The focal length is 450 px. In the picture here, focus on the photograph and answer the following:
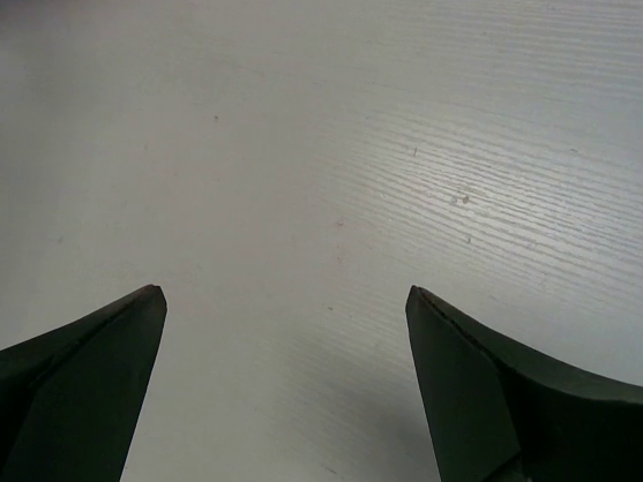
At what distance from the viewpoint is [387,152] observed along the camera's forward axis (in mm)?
274

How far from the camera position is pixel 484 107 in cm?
25.3

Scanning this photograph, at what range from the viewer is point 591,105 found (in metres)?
0.232

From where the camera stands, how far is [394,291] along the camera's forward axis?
264mm

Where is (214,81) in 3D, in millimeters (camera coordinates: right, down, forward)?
(-80, -119, 335)

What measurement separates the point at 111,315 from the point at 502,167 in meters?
0.210

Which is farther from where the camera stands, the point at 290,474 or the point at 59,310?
the point at 59,310

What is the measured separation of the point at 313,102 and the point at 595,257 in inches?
7.33

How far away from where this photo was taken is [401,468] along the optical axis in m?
0.252

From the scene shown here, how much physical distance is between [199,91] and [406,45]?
15.8 centimetres

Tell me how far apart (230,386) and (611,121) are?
27.0 centimetres

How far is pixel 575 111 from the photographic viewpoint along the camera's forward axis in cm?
23.4

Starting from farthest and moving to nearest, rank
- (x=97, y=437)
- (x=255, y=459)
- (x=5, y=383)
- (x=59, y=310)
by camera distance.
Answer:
(x=59, y=310), (x=255, y=459), (x=97, y=437), (x=5, y=383)

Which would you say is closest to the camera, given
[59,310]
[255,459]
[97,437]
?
[97,437]

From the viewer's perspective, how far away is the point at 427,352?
0.423 feet

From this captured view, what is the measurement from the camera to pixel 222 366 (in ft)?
1.009

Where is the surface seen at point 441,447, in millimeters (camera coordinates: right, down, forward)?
(31, 53, 116)

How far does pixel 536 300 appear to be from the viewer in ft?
0.764

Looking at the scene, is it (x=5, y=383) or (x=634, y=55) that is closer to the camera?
(x=5, y=383)

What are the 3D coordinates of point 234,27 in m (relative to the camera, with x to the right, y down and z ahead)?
(-0.064, -0.158, 0.332)

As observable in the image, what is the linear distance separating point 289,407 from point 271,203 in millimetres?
133

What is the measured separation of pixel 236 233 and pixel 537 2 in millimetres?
224

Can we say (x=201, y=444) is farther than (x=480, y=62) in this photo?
Yes
